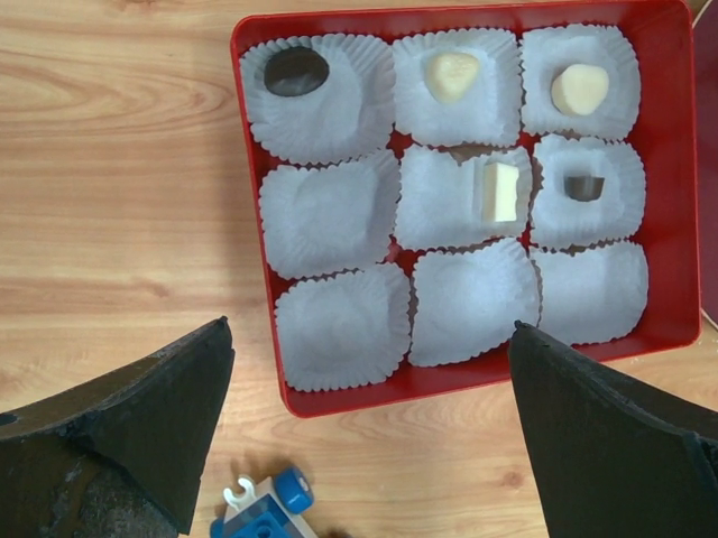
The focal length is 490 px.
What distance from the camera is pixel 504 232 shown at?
0.300 metres

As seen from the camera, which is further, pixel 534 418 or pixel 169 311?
pixel 169 311

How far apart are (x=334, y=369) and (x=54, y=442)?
22.9 cm

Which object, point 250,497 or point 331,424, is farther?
point 331,424

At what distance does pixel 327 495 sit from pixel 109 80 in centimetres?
28.7

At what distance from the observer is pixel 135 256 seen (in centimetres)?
28.8

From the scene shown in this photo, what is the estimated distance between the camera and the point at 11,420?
75mm

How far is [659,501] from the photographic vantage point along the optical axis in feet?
0.232

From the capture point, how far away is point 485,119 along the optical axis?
29.6 centimetres

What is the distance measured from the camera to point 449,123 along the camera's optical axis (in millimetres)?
292

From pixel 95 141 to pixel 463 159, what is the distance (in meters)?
0.212

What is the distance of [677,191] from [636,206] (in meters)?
0.029

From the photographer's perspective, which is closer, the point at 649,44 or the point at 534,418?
the point at 534,418

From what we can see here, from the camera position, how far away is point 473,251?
29.5 centimetres

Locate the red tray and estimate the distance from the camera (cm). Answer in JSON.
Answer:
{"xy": [675, 225], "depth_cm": 29.0}

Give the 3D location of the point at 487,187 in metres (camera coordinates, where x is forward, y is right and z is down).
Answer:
(0.294, 0.078, -0.050)

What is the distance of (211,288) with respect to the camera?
29.6 cm

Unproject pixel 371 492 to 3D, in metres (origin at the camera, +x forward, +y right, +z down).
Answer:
(0.325, 0.009, 0.151)
